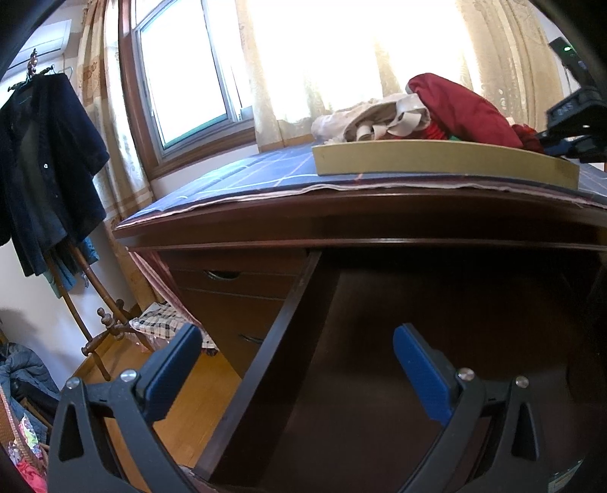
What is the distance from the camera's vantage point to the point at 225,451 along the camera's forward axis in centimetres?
9.0

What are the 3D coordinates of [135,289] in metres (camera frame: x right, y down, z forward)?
(-0.986, 0.183, 1.160)

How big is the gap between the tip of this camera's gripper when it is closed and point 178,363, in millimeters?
70

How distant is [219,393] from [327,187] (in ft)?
2.94

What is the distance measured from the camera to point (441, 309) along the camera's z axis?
0.23 m

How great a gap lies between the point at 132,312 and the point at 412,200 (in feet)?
5.47

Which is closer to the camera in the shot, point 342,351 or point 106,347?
point 342,351

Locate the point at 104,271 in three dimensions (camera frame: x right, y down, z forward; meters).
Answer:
(-1.176, 0.075, 1.058)

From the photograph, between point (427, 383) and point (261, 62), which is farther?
point (261, 62)

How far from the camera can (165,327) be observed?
2.876ft

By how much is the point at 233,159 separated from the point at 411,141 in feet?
2.70

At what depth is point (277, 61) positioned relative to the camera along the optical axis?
0.53m

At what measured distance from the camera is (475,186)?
13.4cm

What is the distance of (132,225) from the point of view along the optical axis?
0.31 m

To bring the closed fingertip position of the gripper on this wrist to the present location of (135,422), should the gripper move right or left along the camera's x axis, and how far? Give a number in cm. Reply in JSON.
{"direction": "left", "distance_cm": 4.5}

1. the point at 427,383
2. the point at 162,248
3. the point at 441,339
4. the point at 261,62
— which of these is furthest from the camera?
the point at 261,62

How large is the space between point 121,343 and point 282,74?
1.64 m

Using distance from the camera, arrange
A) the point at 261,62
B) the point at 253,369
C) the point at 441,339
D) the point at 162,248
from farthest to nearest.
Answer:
the point at 261,62 → the point at 162,248 → the point at 441,339 → the point at 253,369

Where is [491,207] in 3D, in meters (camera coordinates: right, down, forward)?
(0.152, -0.041, 0.130)

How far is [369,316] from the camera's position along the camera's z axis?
9.83 inches

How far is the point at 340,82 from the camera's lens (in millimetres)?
532

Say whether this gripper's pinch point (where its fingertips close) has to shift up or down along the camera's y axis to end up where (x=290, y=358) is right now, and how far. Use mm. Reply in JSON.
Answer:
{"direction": "down", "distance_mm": 41}

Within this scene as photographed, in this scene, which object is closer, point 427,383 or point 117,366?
point 427,383

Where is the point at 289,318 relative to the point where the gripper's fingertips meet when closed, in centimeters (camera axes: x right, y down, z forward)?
(-0.5, 0.9, 4.0)

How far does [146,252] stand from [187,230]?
239mm

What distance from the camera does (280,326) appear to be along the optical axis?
165 mm

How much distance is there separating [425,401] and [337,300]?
21.4cm
